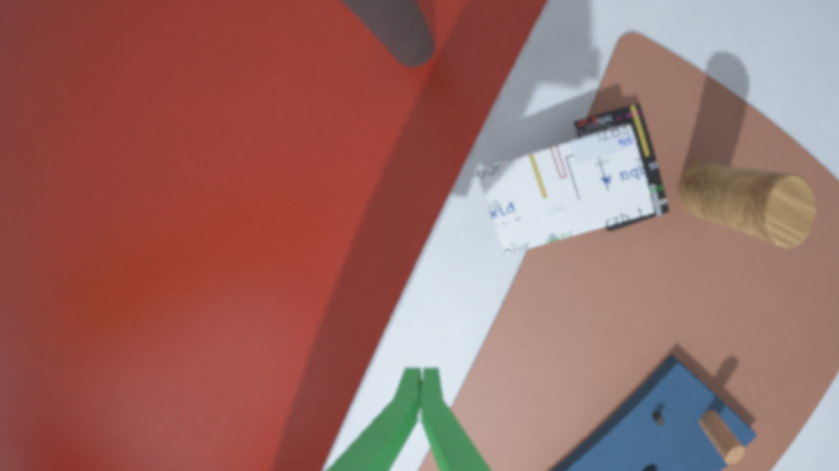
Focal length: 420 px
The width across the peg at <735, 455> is 14 mm.
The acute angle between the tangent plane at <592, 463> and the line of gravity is 89 deg.
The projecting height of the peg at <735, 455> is 40 mm.
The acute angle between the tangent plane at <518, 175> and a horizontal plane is 8 deg.
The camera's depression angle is 76 deg.
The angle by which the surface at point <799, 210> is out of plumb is 90 deg.
